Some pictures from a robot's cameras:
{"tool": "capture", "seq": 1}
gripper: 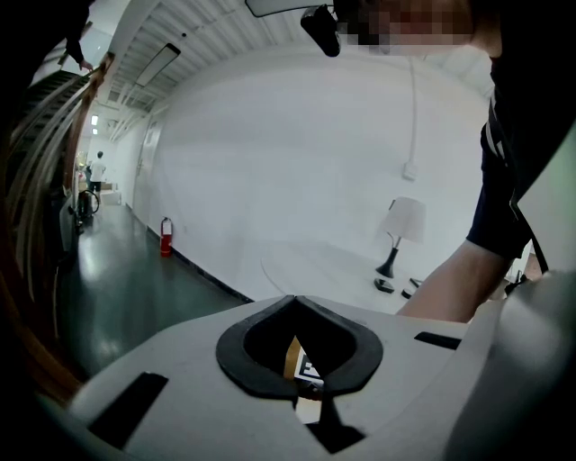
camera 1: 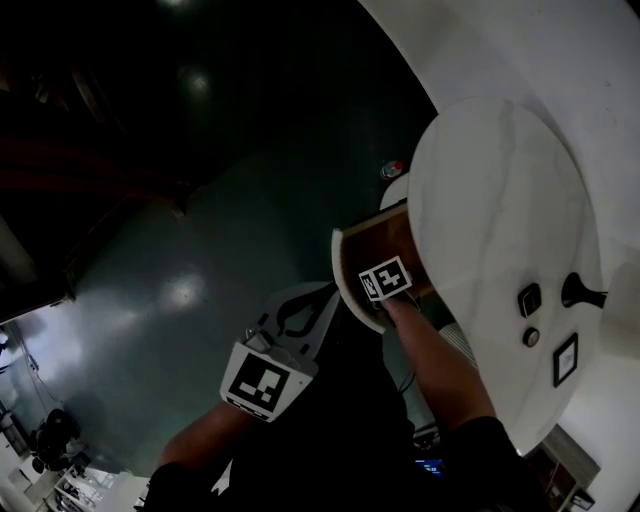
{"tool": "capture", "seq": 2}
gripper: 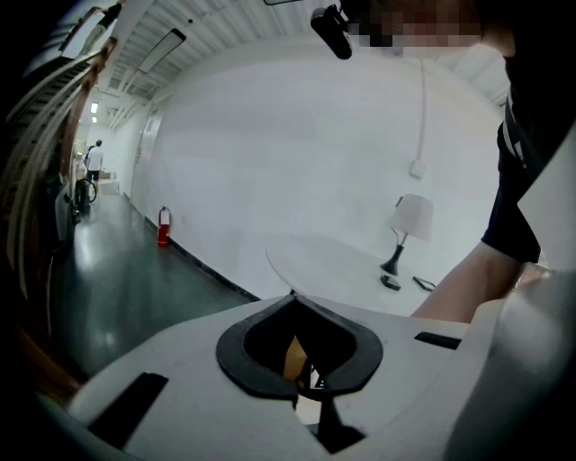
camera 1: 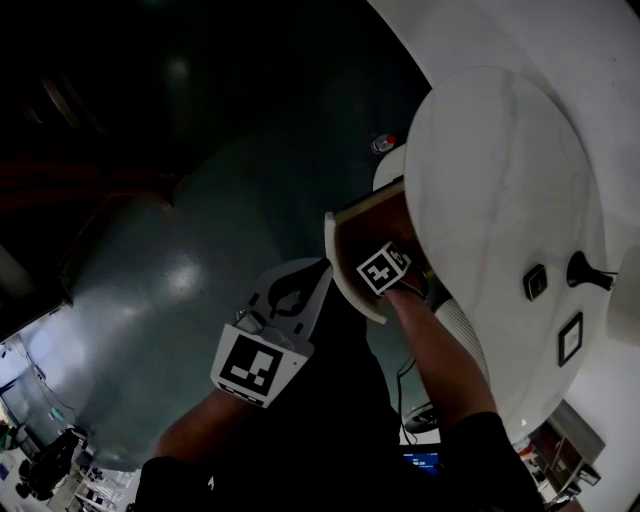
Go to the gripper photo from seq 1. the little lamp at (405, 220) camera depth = 45.7cm
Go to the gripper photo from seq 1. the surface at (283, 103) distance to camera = 80.3cm
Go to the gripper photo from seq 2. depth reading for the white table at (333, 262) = 48.1cm
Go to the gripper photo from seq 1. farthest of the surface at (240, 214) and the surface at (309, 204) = The surface at (240, 214)
